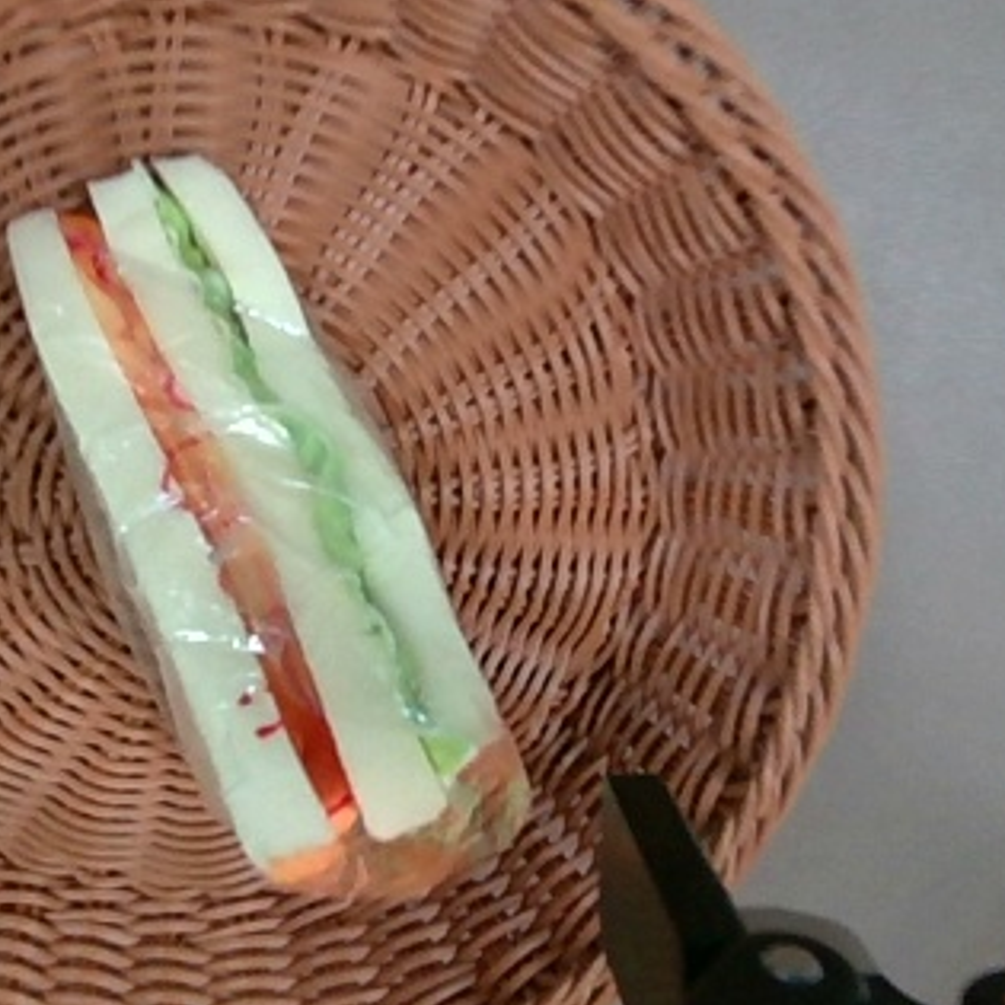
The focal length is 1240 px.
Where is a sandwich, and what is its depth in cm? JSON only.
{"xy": [256, 524], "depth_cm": 20.2}
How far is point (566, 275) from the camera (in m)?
0.286
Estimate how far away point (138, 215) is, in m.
0.251
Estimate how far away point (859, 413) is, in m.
0.256
